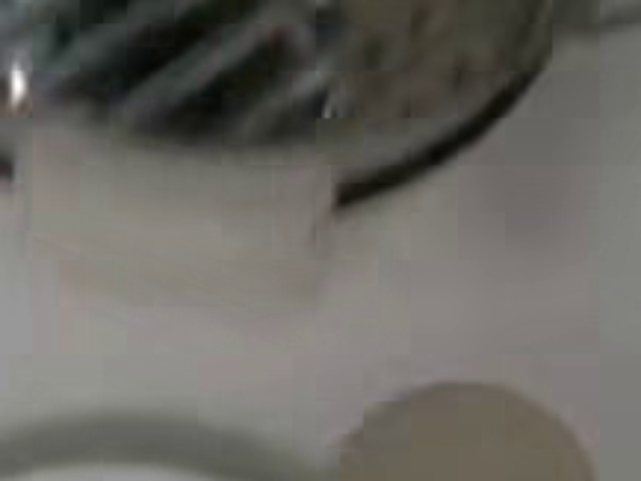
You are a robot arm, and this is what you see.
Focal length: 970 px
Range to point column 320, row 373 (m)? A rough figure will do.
0.49 m
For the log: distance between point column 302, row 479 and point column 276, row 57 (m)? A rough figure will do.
0.21 m
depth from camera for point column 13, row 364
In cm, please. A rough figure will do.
47 cm
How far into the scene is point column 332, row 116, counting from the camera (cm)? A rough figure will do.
37 cm
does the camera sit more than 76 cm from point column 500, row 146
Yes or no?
no
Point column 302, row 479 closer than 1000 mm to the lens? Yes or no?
yes
